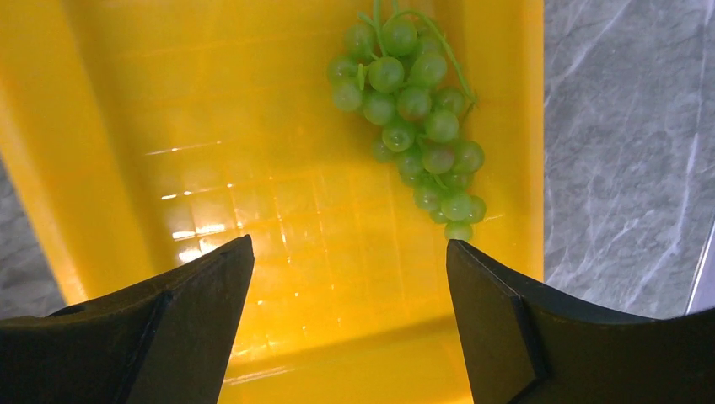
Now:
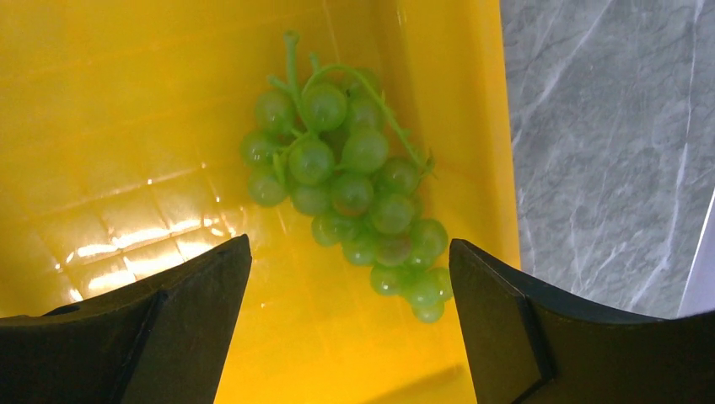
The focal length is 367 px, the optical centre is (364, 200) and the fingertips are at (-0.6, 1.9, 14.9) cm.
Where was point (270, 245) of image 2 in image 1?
[333, 160]
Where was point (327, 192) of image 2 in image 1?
[394, 102]
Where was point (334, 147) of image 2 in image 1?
[403, 69]
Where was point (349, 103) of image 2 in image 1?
[418, 39]
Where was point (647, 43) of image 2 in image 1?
[662, 37]
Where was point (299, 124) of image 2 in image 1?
[377, 51]
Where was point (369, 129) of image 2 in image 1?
[434, 53]
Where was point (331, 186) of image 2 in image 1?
[398, 97]
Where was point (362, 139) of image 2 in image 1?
[428, 59]
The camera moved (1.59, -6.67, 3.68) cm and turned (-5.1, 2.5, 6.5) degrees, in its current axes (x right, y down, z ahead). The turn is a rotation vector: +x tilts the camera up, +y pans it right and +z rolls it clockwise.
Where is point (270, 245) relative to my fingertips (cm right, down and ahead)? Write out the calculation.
Match in image 1: (333, 160)
Lens distortion: small
Without the rotation = (333, 160) rotated by (5.1, -2.5, -6.5) degrees = (310, 131)
Disparity in y = 131 - 245 = -114 px
Pixels from centre = 131 - 200 = -69 px
Depth = (focal length * move down - pixels from centre * move ahead) / disparity = (367 * (-6.67) - (-69) * 3.68) / (-114) = (-2447.89 - (-253.92)) / (-114) = -2193.97 / (-114) = 19.2 cm
Right of the camera = (x - centre x) * depth / focal length = (270 - 364) * 19.2 / 367 = -4.9 cm
Down from the camera = (y - centre y) * depth / focal length = (245 - 200) * 19.2 / 367 = 2.4 cm
Offset = (right, down, depth) - fingertips = (-4.9, 2.4, 19.2) - (-0.6, 1.9, 14.9) = (-4.3, 0.5, 4.3) cm
Is that point where the fingertips would close? no
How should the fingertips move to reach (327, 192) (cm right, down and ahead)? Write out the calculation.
Match in image 1: (394, 102)
Lens distortion: small
Without the rotation = (394, 102) rotated by (5.1, -2.5, -6.5) degrees = (365, 64)
Disparity in y = 64 - 192 = -128 px
Pixels from centre = 64 - 200 = -136 px
Depth = (focal length * move down - pixels from centre * move ahead) / disparity = (367 * (-6.67) - (-136) * 3.68) / (-128) = (-2447.89 - (-500.48)) / (-128) = -1947.41 / (-128) = 15.2 cm
Right of the camera = (x - centre x) * depth / focal length = (327 - 364) * 15.2 / 367 = -1.5 cm
Down from the camera = (y - centre y) * depth / focal length = (192 - 200) * 15.2 / 367 = -0.3 cm
Offset = (right, down, depth) - fingertips = (-1.5, -0.3, 15.2) - (-0.6, 1.9, 14.9) = (-0.9, -2.2, 0.3) cm
Is that point where the fingertips would close? no
